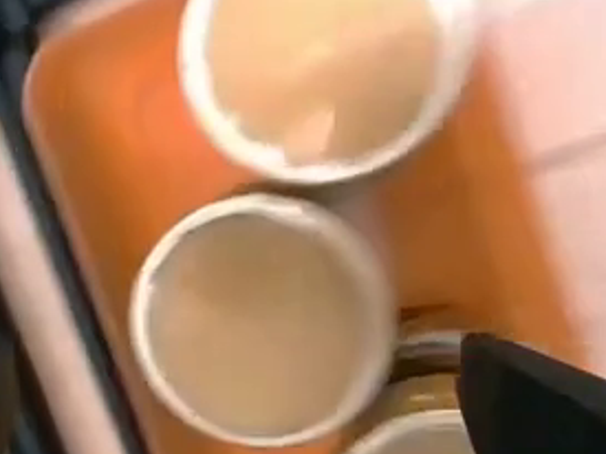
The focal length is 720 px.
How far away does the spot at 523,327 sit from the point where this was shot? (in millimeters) 268 mm
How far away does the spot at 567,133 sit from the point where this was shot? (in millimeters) 257 mm
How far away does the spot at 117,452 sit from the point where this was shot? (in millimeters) 293 mm
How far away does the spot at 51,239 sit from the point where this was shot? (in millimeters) 269 mm
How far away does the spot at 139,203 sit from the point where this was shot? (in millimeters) 274 mm
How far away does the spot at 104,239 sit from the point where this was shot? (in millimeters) 271 mm
